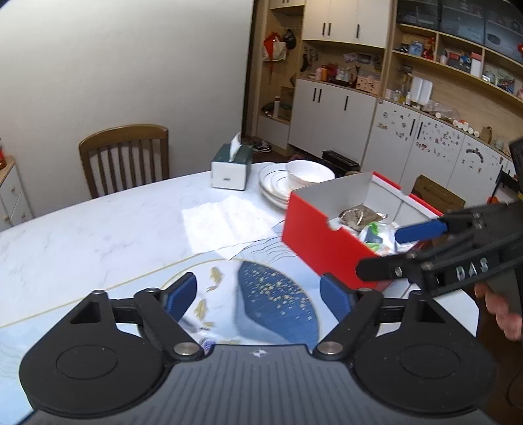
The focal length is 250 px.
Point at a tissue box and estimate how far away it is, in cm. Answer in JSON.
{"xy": [232, 170], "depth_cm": 58.6}
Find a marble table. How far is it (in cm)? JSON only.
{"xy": [98, 229], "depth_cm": 43.9}
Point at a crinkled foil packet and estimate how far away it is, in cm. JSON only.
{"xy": [361, 214], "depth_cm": 49.4}
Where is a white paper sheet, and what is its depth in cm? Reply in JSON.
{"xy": [226, 222], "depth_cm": 49.8}
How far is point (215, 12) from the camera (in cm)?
91.3
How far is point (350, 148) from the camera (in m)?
2.13
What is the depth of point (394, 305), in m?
0.09
